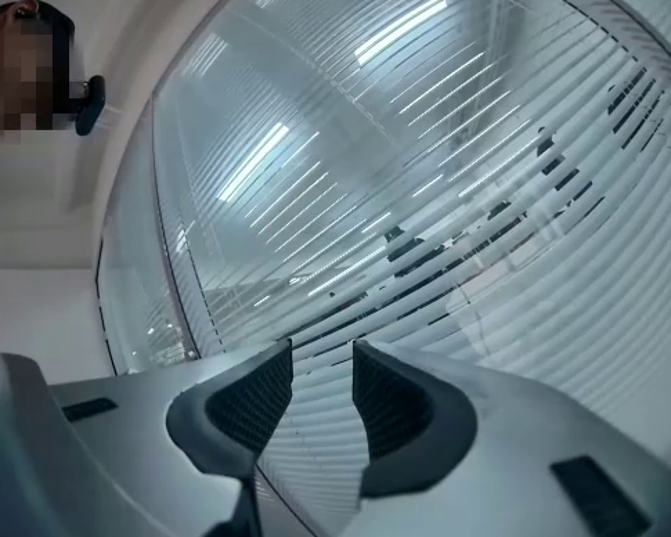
Q1. Would pixel column 295, row 216 be more than 6.9 inches from the camera in this shot?
a. Yes
b. No
A1. a. Yes

Q2. Would pixel column 158, row 75 be more than 8 inches from the camera in this shot?
a. Yes
b. No
A2. a. Yes

Q3. Would pixel column 329, row 89 be more than 7 inches from the camera in this shot?
a. No
b. Yes
A3. b. Yes

